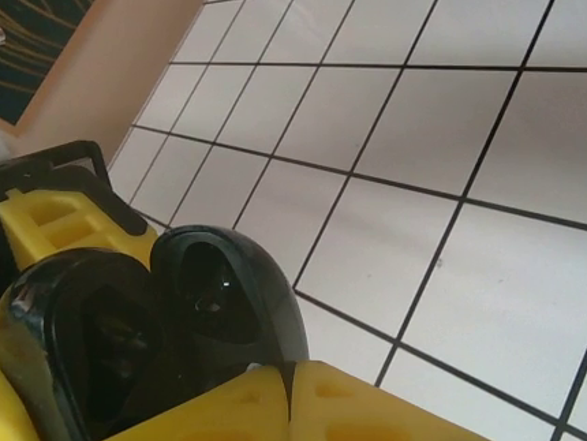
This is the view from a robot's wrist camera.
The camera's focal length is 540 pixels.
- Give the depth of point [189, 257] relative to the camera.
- Around 10.0 cm.
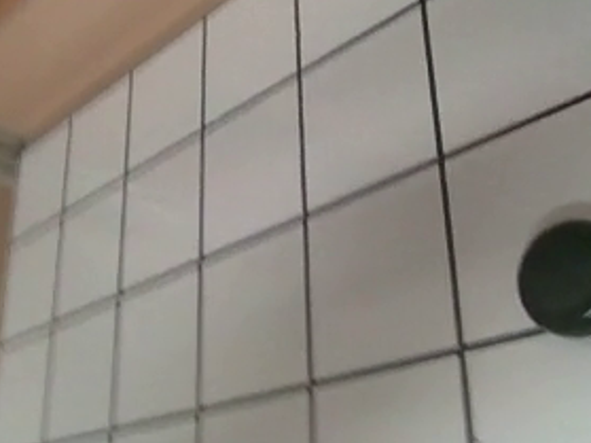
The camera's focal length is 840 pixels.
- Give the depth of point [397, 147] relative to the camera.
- Around 46.0 cm.
